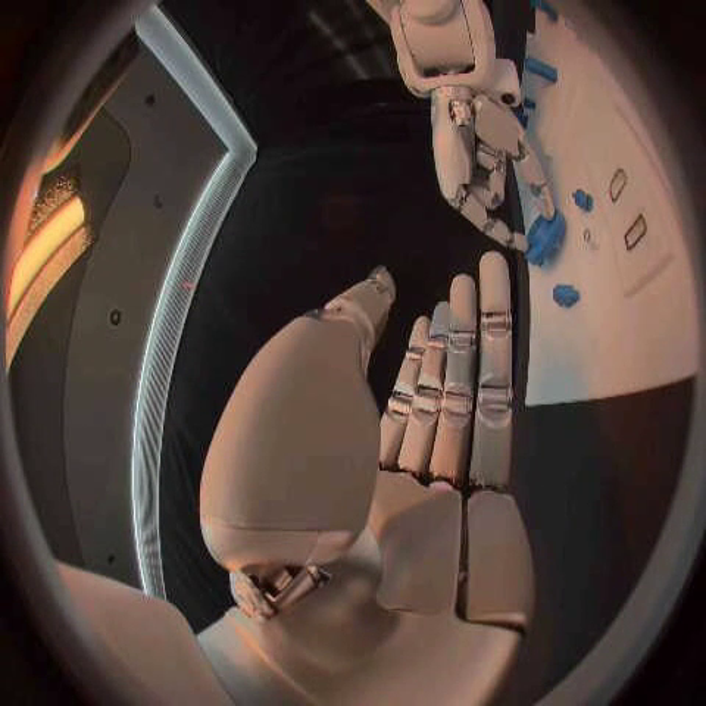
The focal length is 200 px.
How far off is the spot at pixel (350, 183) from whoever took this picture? The camera sees the spot at pixel (350, 183) at a depth of 914mm.
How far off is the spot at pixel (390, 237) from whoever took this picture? The camera sees the spot at pixel (390, 237) at a depth of 770mm.
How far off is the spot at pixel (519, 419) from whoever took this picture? The camera sees the spot at pixel (519, 419) at a depth of 207mm.
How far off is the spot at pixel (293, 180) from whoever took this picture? The camera sees the spot at pixel (293, 180) at a depth of 1070mm.
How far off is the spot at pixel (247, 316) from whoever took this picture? The camera sees the spot at pixel (247, 316) at a depth of 886mm.
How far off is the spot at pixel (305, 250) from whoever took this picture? The camera sees the spot at pixel (305, 250) at a depth of 880mm.
